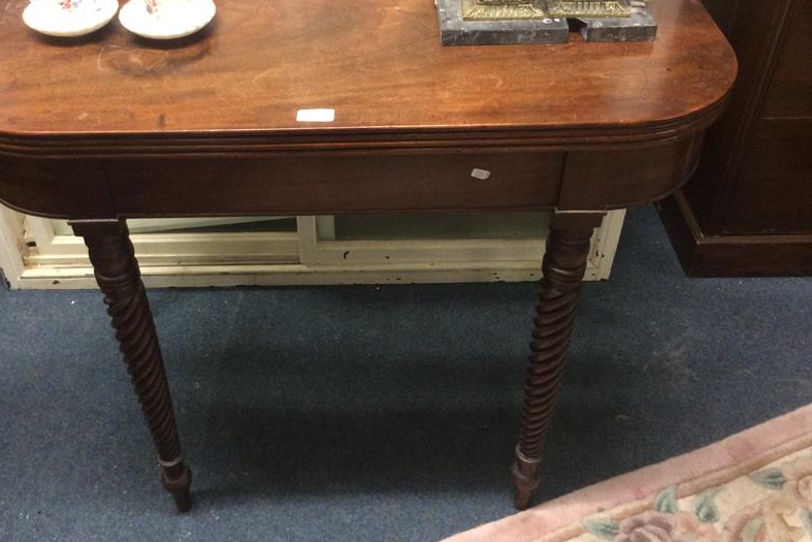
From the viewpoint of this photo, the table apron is one hundred seventy-one centimetres away.
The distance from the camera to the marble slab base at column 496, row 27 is one hundred seventy-seven centimetres.
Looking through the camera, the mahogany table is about one hundred sixty-eight centimetres away.
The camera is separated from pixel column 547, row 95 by one hundred sixty-eight centimetres.
